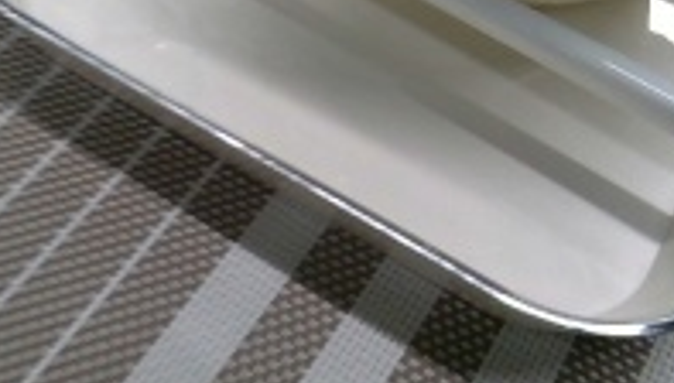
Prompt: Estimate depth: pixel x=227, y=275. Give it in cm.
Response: 12.4

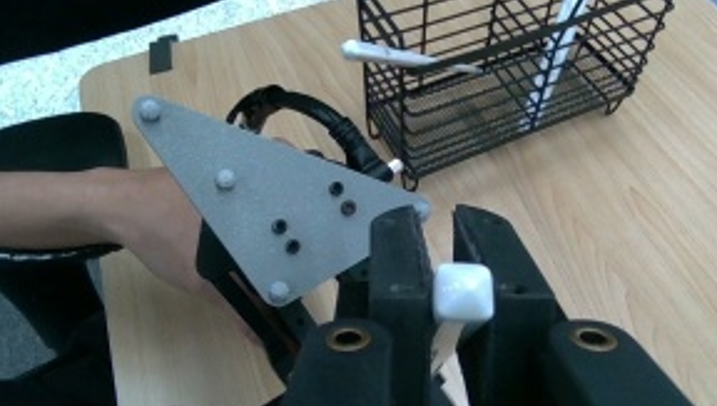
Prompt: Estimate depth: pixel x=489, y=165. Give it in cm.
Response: 42.5

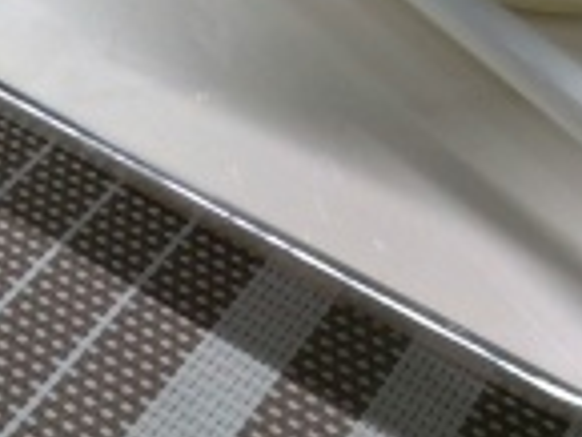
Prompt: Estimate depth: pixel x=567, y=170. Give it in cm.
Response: 12.7

